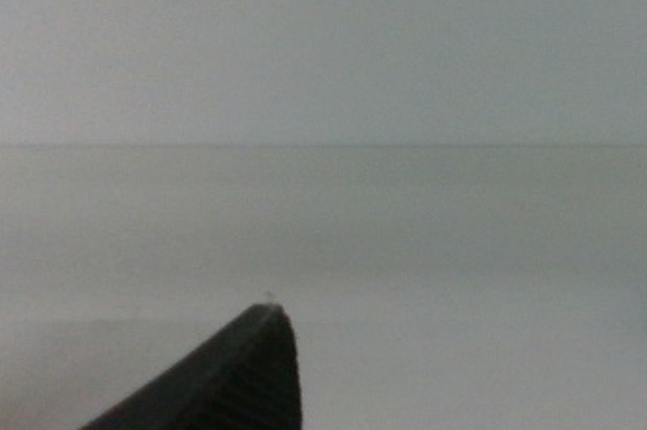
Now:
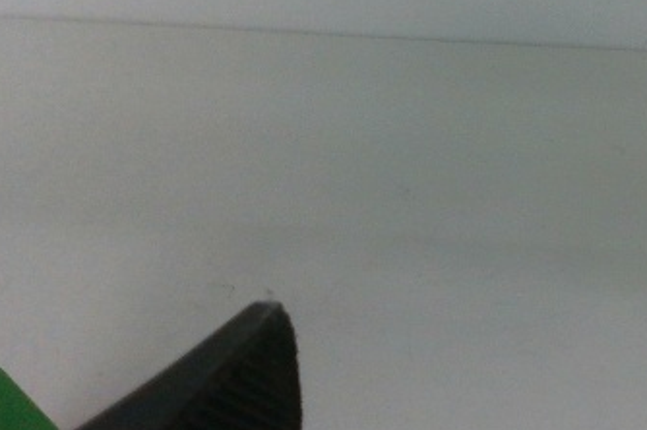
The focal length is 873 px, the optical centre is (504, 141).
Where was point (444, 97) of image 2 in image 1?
[353, 177]
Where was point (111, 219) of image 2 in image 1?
[13, 266]
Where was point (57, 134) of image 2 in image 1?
out of view
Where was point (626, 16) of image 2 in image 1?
[519, 108]
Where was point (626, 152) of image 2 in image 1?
[520, 203]
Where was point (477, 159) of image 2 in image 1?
[381, 214]
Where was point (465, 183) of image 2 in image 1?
[368, 228]
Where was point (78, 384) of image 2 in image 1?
out of view
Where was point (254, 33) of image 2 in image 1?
[177, 144]
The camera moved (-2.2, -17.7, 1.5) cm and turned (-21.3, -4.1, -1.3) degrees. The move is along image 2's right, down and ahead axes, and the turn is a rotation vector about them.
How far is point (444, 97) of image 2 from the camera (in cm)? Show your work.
Same point in image 1: (353, 177)
Lens distortion: small
Without the rotation = (353, 177) rotated by (21.3, 4.1, 1.3) degrees = (414, -160)
Shift in y = -160 - 97 = -257 px
Pixels from centre = -160 - 141 = -301 px
Depth = (focal length * move down - pixels from centre * move ahead) / shift = (873 * (-17.7) - (-301) * 1.5) / (-257) = (-15452.1 - (-451.5)) / (-257) = -15000.6 / (-257) = 58.4 cm
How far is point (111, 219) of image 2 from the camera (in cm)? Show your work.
Same point in image 1: (13, 266)
Lens distortion: small
Without the rotation = (13, 266) rotated by (21.3, 4.1, 1.3) degrees = (85, -72)
Shift in y = -72 - 219 = -291 px
Pixels from centre = -72 - 141 = -213 px
Depth = (focal length * move down - pixels from centre * move ahead) / shift = (873 * (-17.7) - (-213) * 1.5) / (-291) = (-15452.1 - (-319.5)) / (-291) = -15132.6 / (-291) = 52.0 cm
